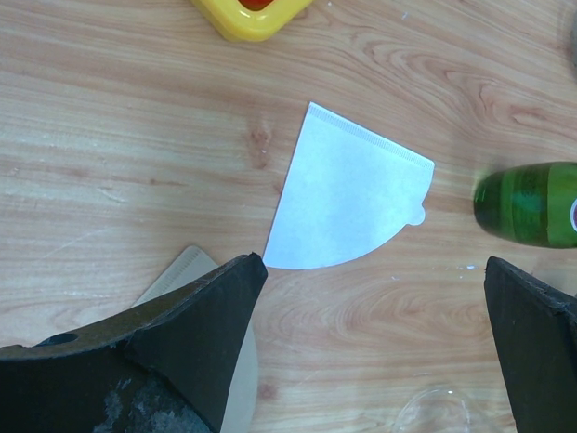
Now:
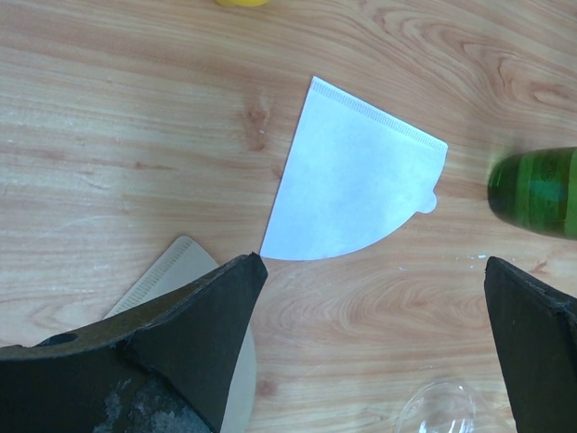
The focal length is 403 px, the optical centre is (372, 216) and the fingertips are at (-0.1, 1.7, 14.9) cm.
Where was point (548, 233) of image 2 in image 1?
[532, 243]
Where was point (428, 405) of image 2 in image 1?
[424, 412]
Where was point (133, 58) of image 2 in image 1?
[150, 87]
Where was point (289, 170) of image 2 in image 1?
[288, 186]
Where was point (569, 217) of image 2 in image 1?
[550, 227]
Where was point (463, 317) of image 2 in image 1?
[454, 325]
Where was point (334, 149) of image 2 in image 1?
[330, 167]
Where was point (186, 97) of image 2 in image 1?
[196, 120]
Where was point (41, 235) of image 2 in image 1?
[65, 244]
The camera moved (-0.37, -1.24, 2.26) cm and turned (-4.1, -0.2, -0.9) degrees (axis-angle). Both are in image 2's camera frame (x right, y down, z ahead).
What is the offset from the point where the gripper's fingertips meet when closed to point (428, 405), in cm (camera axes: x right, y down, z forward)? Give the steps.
Match in image 1: (424, 412)
Lens distortion: small
Corrected for the turn = (424, 412) rotated by (4.1, 0.2, 0.9) degrees = (421, 378)
Disparity in y = 378 − 405 = -27 px
Pixels from centre = 378 − 216 = 162 px
Depth = (focal length × move down − pixels from centre × move ahead) ÷ disparity = (403 × (-1.24) − 162 × 2.26) ÷ (-27) = (-499.72 − 366.12) ÷ (-27) = -865.84 ÷ (-27) = 32.1 cm
Right of the camera ≈ 4.5 cm
Down from the camera ≈ 15.2 cm
Offset = (right, down, depth) − fingertips = (4.5, 15.2, 32.1) − (-0.1, 1.7, 14.9) = (4.6, 13.5, 17.2) cm
Would the fingertips close on that exact spot? no
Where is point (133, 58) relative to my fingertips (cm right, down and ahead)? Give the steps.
Match in image 1: (150, 87)
Lens distortion: small, but the parallax is too slight for a reliable depth
Estimated depth ≈ 21.0 cm
Right of the camera ≈ -12.6 cm
Down from the camera ≈ -8.4 cm
Offset = (right, down, depth) − fingertips = (-12.6, -8.4, 21.0) − (-0.1, 1.7, 14.9) = (-12.5, -10.1, 6.1) cm
Would the fingertips close on that exact spot? no
